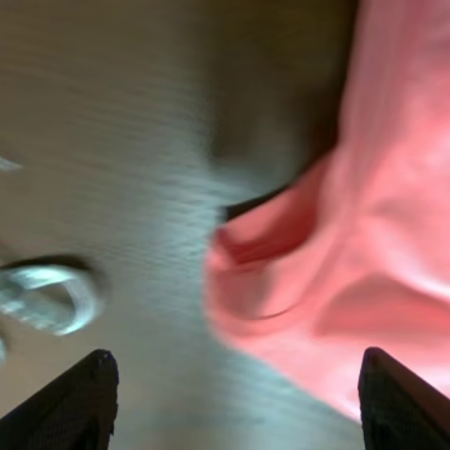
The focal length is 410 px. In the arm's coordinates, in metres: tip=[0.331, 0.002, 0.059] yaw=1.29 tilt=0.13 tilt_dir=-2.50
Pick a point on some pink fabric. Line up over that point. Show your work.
Pink fabric: pixel (430, 250)
Going straight down, the gripper lands at: (245, 247)
Offset right in the image ≈ 0.067 m
Offset up in the image ≈ 0.005 m
Image right, in the arm's axes = (cos(yaw), sin(yaw)) = (cos(1.29), sin(1.29)) = (0.277, 0.961)
Image up, in the arm's axes = (-sin(yaw), cos(yaw)) = (-0.961, 0.277)
Move = offset right · image right + offset up · image up = 0.067 · (0.277, 0.961) + 0.005 · (-0.961, 0.277) = (0.014, 0.066) m
Target = tip + move = (0.331, 0.002) + (0.014, 0.066) = (0.345, 0.068) m
Distance to move = √(0.014² + 0.066²) = 0.067 m
Lined up to begin with (within 0.02 m)? 0.067 ≥ 0.02, so no
